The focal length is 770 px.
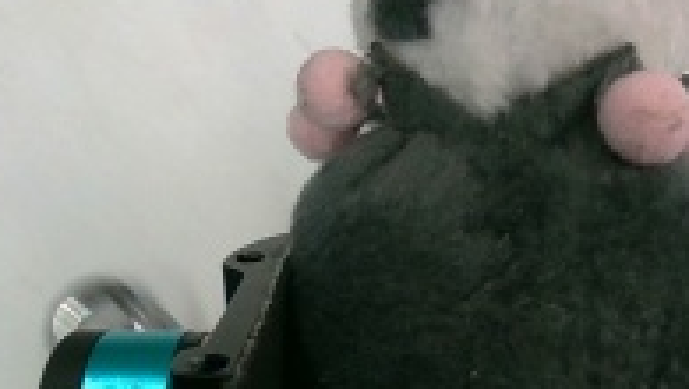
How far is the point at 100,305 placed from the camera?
186 mm

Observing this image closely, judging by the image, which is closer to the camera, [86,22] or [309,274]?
[309,274]

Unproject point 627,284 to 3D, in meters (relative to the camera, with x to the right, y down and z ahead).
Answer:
(0.024, 0.008, 0.062)

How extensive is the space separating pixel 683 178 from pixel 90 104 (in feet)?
0.575

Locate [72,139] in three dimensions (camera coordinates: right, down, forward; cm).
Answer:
(-7.0, -1.4, 20.8)

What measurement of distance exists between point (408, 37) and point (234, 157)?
0.129 m

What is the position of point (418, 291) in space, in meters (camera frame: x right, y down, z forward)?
(0.007, 0.008, 0.066)

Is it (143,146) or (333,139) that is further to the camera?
(143,146)

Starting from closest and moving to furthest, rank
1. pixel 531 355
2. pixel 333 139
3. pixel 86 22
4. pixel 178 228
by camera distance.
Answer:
1. pixel 531 355
2. pixel 333 139
3. pixel 178 228
4. pixel 86 22

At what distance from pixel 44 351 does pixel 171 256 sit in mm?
36

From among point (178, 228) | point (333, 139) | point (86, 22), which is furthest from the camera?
point (86, 22)

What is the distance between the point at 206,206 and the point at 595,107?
0.456ft

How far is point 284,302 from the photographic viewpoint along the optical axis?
0.078 meters

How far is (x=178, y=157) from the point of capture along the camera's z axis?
0.662ft

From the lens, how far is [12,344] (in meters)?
0.186

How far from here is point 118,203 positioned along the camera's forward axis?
7.81 inches

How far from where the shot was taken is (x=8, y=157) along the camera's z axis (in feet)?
0.681

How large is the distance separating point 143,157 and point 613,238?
15.8 centimetres

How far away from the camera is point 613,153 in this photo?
0.067m

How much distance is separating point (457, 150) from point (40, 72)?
6.89 inches

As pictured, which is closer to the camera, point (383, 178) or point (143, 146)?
point (383, 178)

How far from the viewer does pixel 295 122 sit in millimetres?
83

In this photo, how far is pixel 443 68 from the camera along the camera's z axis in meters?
0.073
